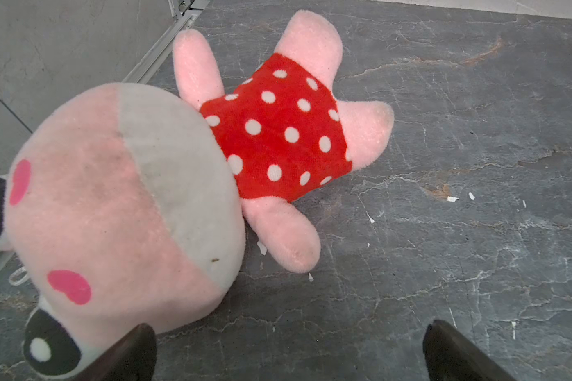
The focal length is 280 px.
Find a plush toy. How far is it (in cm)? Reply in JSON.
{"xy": [132, 186], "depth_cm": 10.1}
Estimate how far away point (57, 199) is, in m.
0.096
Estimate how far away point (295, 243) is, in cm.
12.8
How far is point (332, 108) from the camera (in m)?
0.162
